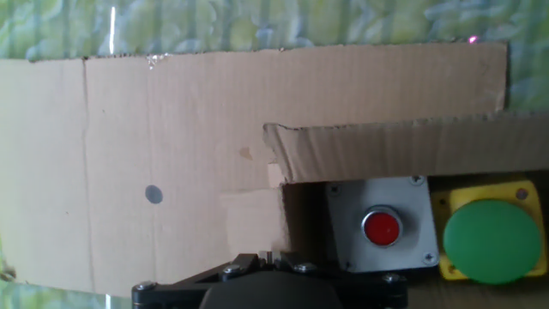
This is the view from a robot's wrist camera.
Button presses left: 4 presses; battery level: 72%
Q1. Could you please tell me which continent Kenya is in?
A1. Africa

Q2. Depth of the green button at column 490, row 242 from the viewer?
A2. 25.7 centimeters.

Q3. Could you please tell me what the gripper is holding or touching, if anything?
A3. The gripper does not appear to be holding anything.

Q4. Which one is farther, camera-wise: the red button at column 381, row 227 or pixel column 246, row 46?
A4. The farther one is pixel column 246, row 46.

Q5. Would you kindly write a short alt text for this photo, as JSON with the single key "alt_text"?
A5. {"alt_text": "A robot gripper above a cardboard box containing a red push button and a large green push button"}

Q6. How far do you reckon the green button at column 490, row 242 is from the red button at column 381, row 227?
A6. Looks like 7.1 centimeters.

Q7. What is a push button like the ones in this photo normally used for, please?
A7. Starting or stopping a machine

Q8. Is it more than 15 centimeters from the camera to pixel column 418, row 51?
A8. Yes

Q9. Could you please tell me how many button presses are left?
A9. There are 4 presses left.

